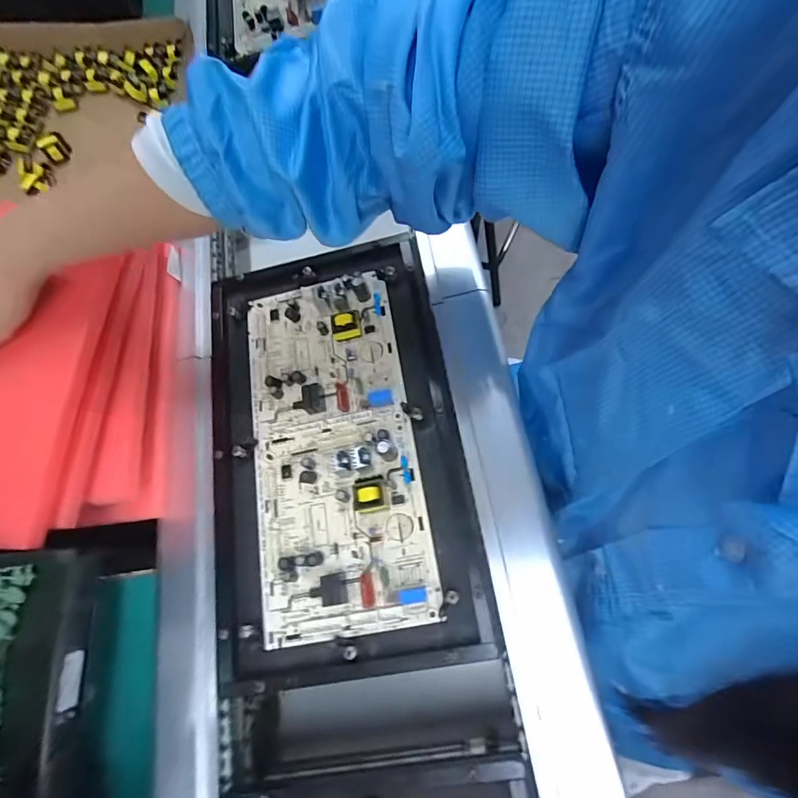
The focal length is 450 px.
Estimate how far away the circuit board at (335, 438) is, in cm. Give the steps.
Opposite edges: (301, 287), (354, 639)
True span: about 27.9 cm
Apparent span = sqrt((354 - 301)^2 + (639 - 287)^2) = 356 px
Depth = focal length * true span / apparent span = 450 * 27.9 / 356 = 35.3 cm
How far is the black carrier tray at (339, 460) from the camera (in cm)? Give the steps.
Opposite edges: (284, 263), (374, 675)
True span: about 33.3 cm
Apparent span = sqrt((374 - 284)^2 + (675 - 263)^2) = 422 px
Depth = focal length * true span / apparent span = 450 * 33.3 / 422 = 35.5 cm
